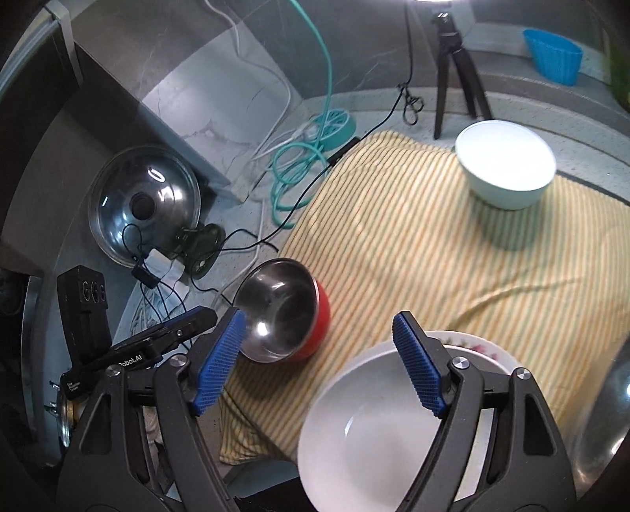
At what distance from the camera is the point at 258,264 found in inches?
15.51

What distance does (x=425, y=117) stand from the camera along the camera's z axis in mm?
364

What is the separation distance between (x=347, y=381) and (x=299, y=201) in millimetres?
296

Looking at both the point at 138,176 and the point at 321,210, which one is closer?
the point at 321,210

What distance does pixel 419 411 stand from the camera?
0.144 m

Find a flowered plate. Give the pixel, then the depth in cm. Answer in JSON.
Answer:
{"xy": [491, 351], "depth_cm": 13.5}

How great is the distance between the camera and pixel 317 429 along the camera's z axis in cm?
15.2

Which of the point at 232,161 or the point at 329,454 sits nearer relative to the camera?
the point at 329,454

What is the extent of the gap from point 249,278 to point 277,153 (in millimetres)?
237

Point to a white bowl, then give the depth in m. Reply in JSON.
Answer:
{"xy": [365, 425], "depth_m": 0.156}

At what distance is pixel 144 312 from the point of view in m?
0.473

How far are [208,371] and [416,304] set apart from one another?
0.190 m

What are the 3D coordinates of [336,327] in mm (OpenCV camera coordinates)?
(20, 81, 242)

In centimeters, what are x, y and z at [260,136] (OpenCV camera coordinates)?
(-12.9, -25.7, 50.0)

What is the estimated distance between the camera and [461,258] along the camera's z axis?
20.3 cm

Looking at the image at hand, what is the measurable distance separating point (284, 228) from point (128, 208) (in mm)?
398

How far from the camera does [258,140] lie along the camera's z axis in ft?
1.647

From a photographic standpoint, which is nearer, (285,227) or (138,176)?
(285,227)

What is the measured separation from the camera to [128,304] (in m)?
0.548
